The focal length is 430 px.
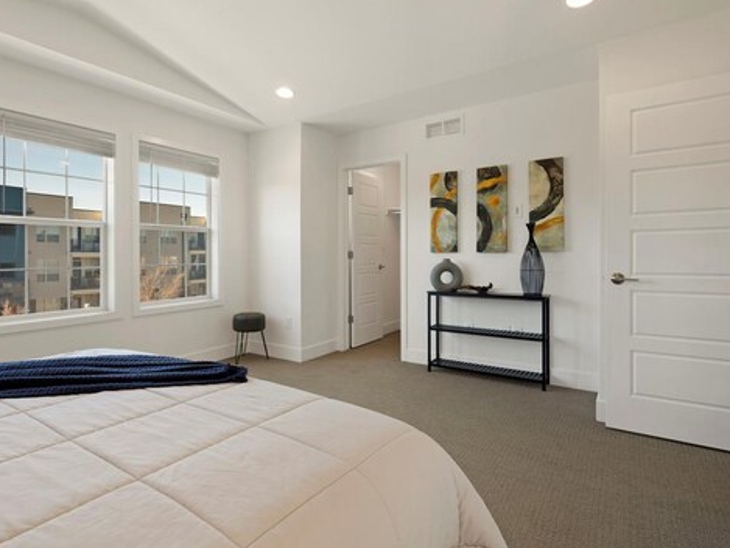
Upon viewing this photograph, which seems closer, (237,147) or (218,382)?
(218,382)

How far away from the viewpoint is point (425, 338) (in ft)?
14.7

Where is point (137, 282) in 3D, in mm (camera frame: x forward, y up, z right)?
(3775, -79, -2070)

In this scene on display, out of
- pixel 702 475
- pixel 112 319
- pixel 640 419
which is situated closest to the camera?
pixel 702 475

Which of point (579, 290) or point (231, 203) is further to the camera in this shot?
point (231, 203)

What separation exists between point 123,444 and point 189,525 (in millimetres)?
417

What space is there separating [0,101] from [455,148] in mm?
3693

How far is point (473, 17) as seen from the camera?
2896mm

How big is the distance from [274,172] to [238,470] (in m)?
4.14

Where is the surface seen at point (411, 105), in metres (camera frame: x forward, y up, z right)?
(4.12, 1.56, 0.41)

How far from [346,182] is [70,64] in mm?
2818

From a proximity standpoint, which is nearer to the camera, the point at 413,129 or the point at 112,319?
the point at 112,319

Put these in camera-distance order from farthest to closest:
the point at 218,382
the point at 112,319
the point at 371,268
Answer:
the point at 371,268 > the point at 112,319 > the point at 218,382

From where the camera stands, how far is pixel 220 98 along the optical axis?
4.08 m

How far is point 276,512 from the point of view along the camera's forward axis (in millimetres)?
784

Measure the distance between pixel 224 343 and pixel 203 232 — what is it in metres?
1.21

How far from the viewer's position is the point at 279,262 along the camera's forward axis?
15.3 ft

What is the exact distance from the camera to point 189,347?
4.21 meters

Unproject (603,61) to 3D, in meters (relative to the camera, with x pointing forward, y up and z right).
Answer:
(3.07, 1.40, 1.56)

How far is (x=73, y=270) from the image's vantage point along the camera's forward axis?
345 cm

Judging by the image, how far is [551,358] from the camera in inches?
151

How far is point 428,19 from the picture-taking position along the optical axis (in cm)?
293

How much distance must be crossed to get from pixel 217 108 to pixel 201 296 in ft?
6.21
